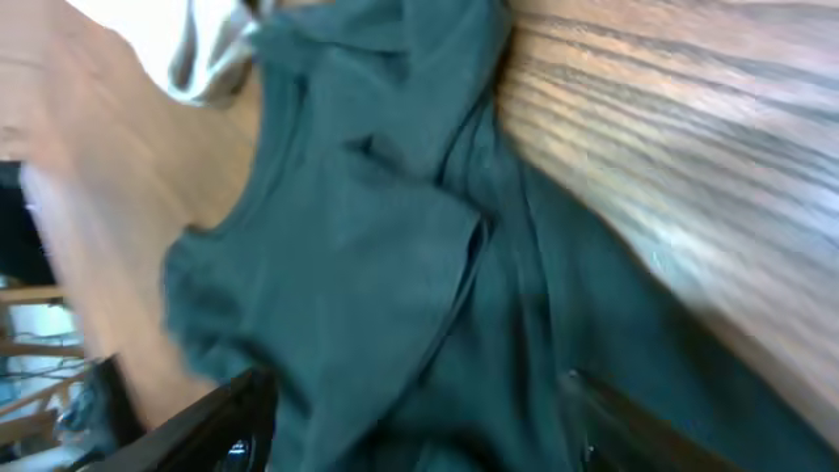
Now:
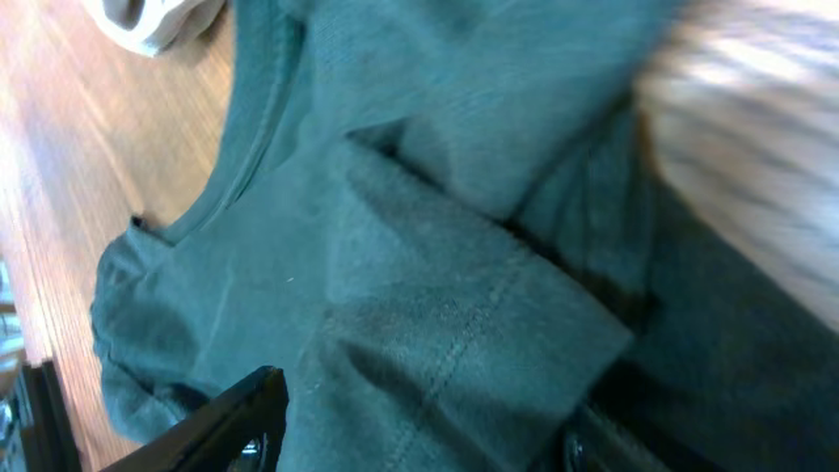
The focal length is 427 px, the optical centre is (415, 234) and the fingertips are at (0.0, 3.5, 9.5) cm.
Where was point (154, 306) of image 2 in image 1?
[208, 287]
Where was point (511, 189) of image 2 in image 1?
[434, 160]
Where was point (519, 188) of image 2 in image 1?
[438, 158]
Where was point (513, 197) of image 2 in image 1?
[435, 164]
